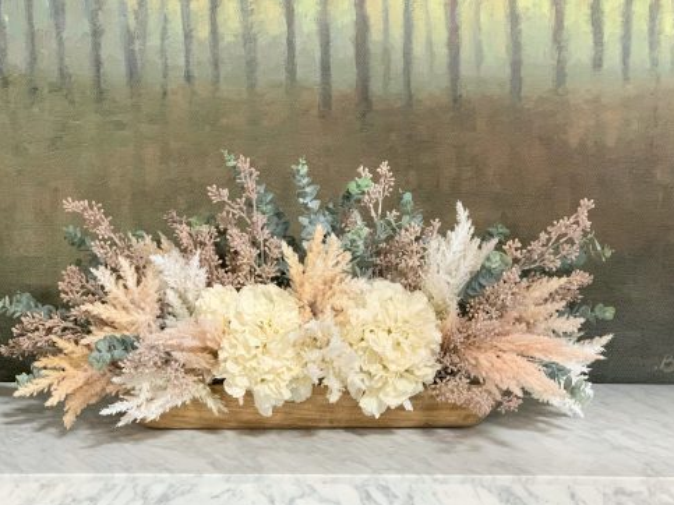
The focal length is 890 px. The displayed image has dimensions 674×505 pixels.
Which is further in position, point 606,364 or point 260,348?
point 606,364

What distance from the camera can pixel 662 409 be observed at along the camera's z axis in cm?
142

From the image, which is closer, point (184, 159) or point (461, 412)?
point (461, 412)

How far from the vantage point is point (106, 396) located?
144 cm

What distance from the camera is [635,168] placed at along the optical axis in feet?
5.05

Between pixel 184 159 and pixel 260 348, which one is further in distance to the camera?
pixel 184 159

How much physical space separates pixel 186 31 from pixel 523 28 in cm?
58

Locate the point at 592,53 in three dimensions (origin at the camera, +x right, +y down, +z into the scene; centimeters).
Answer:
(43, -34, 153)

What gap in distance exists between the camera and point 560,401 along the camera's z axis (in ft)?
4.11

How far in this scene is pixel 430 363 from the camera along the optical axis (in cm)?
123

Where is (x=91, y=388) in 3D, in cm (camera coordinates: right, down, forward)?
(-35, 19, 127)

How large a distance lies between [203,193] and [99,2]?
0.37 m

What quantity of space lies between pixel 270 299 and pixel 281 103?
0.44 meters

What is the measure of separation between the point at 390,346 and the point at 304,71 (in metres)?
0.57

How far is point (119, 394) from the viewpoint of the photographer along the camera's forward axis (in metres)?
1.30

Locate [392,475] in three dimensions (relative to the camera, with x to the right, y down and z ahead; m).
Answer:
(0.07, 0.28, 1.11)

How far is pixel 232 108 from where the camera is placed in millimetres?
1548

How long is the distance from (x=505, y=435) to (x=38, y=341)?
0.69m

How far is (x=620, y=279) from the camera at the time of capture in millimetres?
1564

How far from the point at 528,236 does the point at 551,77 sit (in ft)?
0.90

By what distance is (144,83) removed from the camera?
1.55 m
